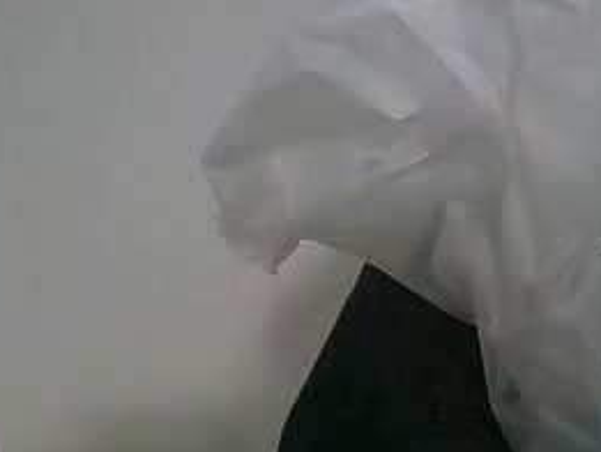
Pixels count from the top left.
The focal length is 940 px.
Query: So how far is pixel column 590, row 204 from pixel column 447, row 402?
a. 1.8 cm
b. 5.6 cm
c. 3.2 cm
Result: a. 1.8 cm
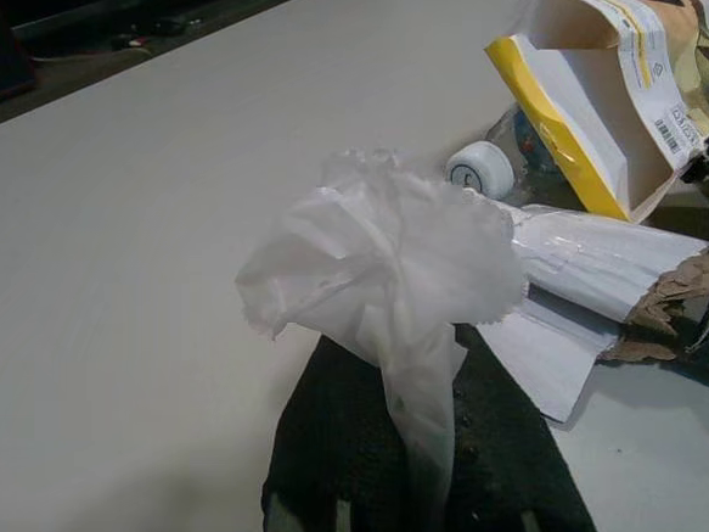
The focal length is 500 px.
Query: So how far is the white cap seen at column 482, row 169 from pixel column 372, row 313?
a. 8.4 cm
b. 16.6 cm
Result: b. 16.6 cm
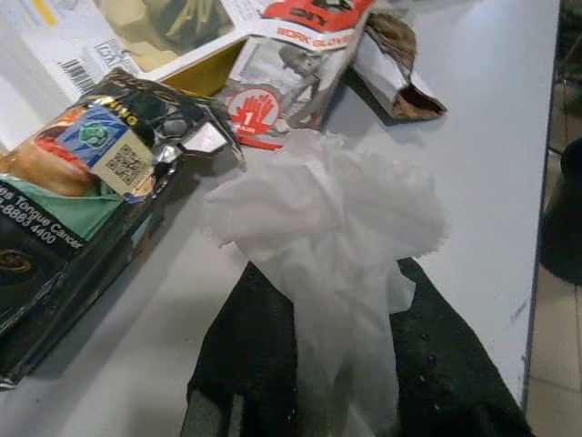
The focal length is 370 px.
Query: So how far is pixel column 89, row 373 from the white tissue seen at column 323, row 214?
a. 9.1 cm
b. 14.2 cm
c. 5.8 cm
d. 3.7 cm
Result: a. 9.1 cm
